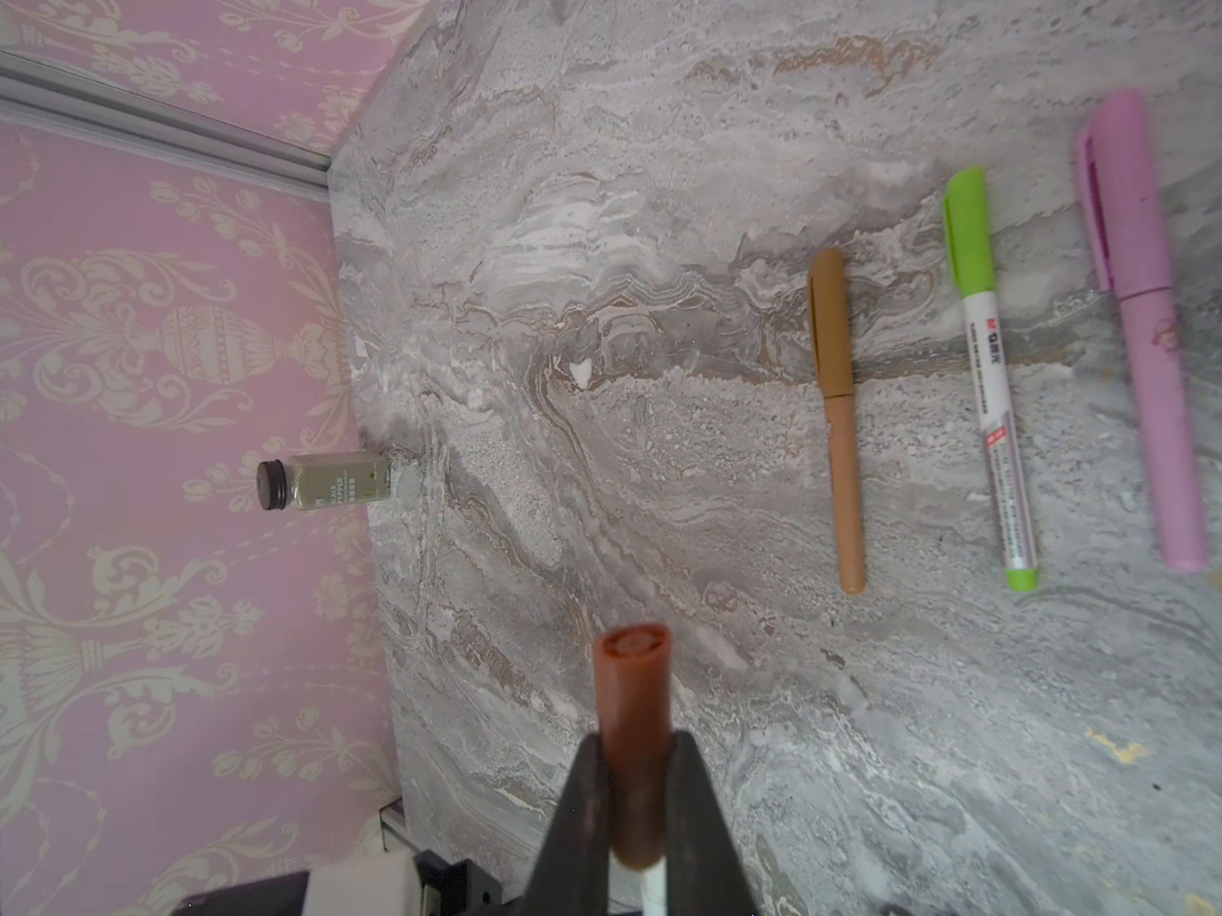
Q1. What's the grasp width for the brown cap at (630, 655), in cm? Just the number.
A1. 1.1

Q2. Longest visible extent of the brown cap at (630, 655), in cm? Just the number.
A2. 3.7

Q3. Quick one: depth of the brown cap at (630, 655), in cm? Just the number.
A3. 8.3

